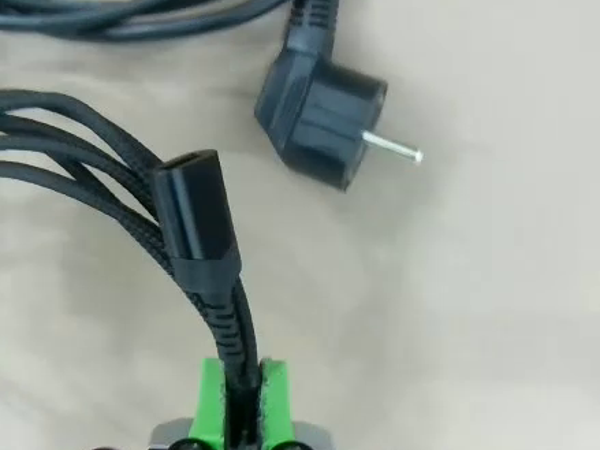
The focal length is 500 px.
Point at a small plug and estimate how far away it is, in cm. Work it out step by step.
Position in the image: (317, 108)
Edges: (259, 124), (361, 74)
Apparent size = √((361 - 259)² + (124 - 74)²) = 114 px
Actual size ≈ 3.4 cm
Depth = focal length × actual size / apparent size = 500 × 3.4 / 114 = 14.9 cm
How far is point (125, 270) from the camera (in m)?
0.185
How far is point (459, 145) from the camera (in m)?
0.174
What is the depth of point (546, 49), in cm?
16.1
